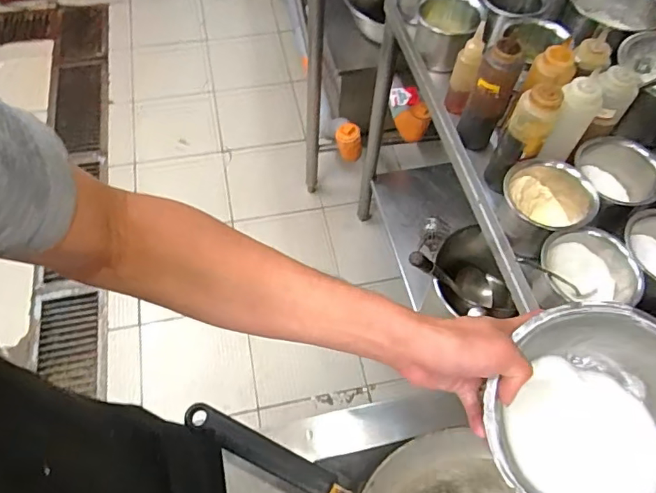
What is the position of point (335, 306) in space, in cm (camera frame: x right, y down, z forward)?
(0.5, 4.3, 36.4)

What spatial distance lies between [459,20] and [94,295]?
1.116m

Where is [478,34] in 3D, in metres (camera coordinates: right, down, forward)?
(0.218, -0.306, 0.724)

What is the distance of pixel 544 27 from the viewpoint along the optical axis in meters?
0.809

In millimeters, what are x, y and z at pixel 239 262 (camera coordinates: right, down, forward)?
(-62, 11, 350)

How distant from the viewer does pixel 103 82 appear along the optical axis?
1822mm

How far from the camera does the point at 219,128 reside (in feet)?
5.579

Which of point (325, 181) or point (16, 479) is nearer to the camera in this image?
point (16, 479)

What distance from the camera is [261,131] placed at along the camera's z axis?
5.467 ft

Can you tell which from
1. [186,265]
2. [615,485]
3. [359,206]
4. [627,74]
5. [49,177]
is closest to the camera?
[49,177]

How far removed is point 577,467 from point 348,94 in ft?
4.448

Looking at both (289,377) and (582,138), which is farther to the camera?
(289,377)

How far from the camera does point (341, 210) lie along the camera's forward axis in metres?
1.546

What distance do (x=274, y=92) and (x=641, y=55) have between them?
3.924 feet

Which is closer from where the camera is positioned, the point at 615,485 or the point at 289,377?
the point at 615,485

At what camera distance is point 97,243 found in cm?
31.0

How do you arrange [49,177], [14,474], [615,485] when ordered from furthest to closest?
[615,485]
[49,177]
[14,474]

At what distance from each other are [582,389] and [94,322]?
1.243 metres

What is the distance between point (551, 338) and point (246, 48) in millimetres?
1785

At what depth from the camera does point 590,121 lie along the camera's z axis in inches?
25.13

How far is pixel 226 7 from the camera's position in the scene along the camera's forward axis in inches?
79.04

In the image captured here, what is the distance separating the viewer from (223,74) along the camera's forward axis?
1800 mm

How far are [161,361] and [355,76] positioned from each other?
98.5 centimetres
